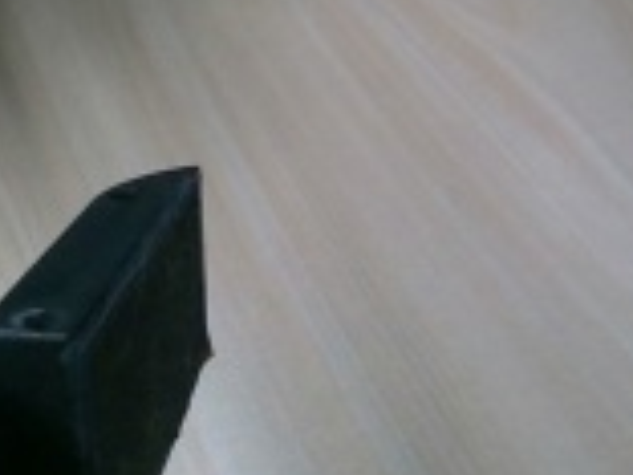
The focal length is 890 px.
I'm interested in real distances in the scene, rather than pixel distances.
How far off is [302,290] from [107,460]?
0.15 meters

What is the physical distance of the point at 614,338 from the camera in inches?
7.85

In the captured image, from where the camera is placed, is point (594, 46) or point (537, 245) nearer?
point (537, 245)

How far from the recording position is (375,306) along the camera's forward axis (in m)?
0.21

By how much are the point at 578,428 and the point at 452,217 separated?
6.2cm

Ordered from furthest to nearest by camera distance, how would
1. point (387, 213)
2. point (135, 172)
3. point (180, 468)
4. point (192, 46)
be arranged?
point (192, 46), point (135, 172), point (387, 213), point (180, 468)

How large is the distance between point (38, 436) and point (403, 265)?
15.5cm

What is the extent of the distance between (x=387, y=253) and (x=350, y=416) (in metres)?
0.04

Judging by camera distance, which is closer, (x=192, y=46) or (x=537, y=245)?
(x=537, y=245)

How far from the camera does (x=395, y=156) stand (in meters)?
0.24

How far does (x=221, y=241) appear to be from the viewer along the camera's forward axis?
23.3 cm

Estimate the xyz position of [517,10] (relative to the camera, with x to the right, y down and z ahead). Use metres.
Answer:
(0.062, -0.069, 0.261)

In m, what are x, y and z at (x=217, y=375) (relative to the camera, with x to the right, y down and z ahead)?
(-0.023, 0.032, 0.212)

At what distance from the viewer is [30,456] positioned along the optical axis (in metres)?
0.07

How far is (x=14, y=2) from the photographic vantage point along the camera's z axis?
11.82 inches

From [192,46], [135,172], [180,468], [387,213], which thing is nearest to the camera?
[180,468]

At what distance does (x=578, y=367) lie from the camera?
19.7 cm

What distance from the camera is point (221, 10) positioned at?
28.2 centimetres

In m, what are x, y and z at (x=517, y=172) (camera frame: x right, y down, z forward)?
(0.053, -0.017, 0.228)

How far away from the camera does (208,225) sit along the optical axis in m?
0.24

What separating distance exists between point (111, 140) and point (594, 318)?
0.471ft

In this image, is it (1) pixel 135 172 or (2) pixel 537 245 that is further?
(1) pixel 135 172
